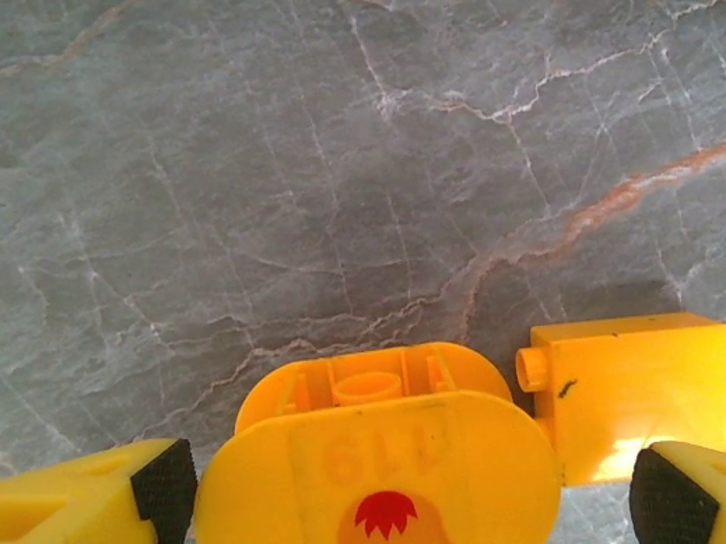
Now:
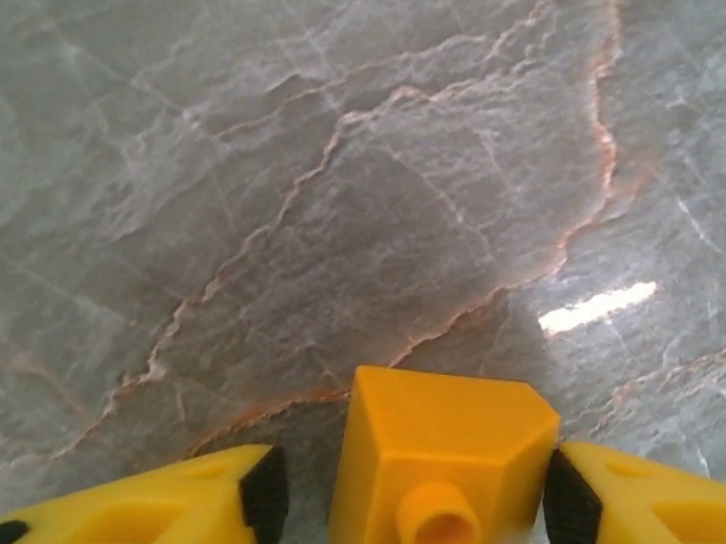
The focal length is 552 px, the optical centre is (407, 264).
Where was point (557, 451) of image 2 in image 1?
on the gripper
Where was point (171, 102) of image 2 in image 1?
[144, 317]
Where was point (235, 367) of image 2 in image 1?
hidden
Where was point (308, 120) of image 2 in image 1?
[230, 347]
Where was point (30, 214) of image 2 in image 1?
[36, 366]
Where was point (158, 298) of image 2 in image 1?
[100, 438]
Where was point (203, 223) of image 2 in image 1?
[143, 396]
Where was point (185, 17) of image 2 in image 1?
[168, 268]
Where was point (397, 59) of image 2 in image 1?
[300, 320]
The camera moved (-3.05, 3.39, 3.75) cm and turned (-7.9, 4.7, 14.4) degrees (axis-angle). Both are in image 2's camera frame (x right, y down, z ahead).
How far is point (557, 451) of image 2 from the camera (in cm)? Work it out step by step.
Same point in image 1: it moves with the camera, so can't triangulate
Depth by eye ~ 8.7 cm
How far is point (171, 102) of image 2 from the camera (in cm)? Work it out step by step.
Same point in image 1: (144, 317)
Lens distortion: small
With the camera's turn undone = (144, 317) rotated by (7.9, -4.7, -14.4) degrees = (103, 314)
Parallax in y = 314 - 102 = 212 px
Pixels from centre = 314 - 264 = 50 px
Depth = (focal length * move down - pixels from centre * move ahead) / parallax = (552 * 3.39 - 50 * 3.75) / 212 = (1871.28 - 187.5) / 212 = 1683.78 / 212 = 7.9 cm
